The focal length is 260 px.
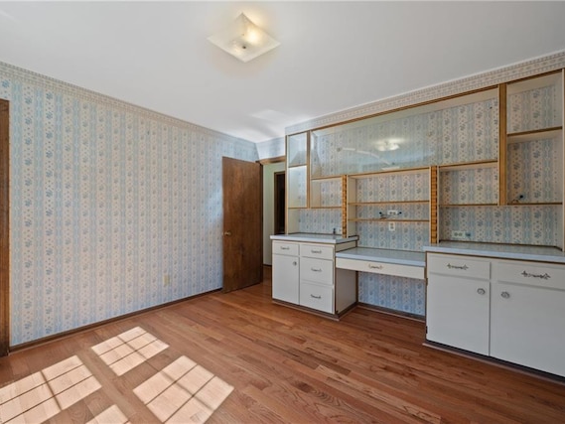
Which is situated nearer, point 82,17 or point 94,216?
point 82,17

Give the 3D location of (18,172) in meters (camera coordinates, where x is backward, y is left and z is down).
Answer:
(-2.25, 2.25, -0.34)

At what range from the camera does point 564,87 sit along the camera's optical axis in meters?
2.02

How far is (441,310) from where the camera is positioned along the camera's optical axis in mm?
2239

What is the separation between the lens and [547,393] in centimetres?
171

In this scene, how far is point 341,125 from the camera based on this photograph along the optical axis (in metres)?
3.31

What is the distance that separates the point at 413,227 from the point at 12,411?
138 inches

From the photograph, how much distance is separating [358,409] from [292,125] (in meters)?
3.29

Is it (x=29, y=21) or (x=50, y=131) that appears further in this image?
(x=50, y=131)

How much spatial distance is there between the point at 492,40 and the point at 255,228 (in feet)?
11.7

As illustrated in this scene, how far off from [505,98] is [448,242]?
1359mm

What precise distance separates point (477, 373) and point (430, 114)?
2434mm

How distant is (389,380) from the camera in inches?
72.9

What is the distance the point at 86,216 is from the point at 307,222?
265 cm

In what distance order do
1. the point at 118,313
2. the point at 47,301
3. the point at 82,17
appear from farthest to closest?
the point at 118,313 > the point at 47,301 > the point at 82,17

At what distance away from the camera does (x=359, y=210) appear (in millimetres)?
3339

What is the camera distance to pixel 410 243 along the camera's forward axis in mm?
2936

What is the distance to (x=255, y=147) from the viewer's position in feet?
15.1

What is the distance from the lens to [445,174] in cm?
274

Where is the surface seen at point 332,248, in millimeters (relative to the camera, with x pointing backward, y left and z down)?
(-2887, -549, 405)

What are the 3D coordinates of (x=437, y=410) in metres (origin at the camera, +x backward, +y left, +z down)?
(-1.57, -0.93, 1.20)

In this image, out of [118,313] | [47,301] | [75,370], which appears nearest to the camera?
[75,370]

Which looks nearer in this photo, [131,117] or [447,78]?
[447,78]
